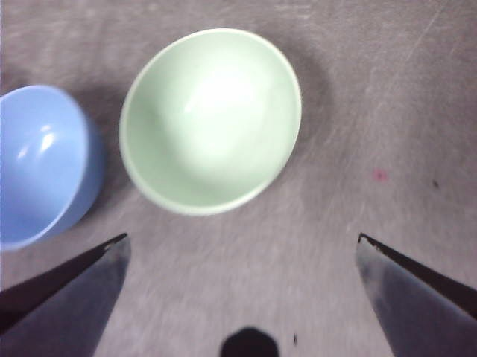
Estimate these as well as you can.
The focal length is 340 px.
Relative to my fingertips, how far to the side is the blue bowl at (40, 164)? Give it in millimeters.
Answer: 200 millimeters to the left or so.
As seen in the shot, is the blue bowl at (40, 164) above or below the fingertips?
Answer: The blue bowl at (40, 164) appears above the fingertips in the shot.
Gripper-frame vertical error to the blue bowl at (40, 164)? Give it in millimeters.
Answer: The gripper should go 36 millimeters down.
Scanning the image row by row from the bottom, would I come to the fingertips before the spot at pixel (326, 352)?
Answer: No.
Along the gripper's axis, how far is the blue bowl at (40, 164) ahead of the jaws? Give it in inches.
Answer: Roughly 7.9 inches ahead of the tips.
